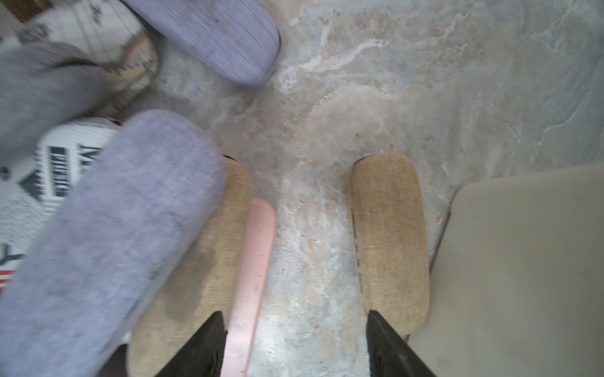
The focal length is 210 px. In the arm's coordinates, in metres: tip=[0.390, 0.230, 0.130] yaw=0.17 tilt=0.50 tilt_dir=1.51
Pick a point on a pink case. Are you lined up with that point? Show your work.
Pink case: at (252, 274)
Where the gripper would land: (279, 257)
Gap right in the image ≈ -0.023 m
Gap up in the image ≈ -0.006 m
Image right, in the arm's axes = (cos(yaw), sin(yaw)) = (cos(0.17), sin(0.17)) = (0.986, 0.169)
Image up, in the arm's axes = (-sin(yaw), cos(yaw)) = (-0.169, 0.986)
Move = gap right × image right + gap up × image up = -0.023 × (0.986, 0.169) + (-0.006) × (-0.169, 0.986) = (-0.022, -0.010) m
New position = tip + move = (0.390, 0.230) + (-0.022, -0.010) = (0.368, 0.220) m
Length of the move = √((-0.022)² + (-0.010)²) = 0.024 m
Lined up (within 0.02 m)? 0.024 ≥ 0.02, so no
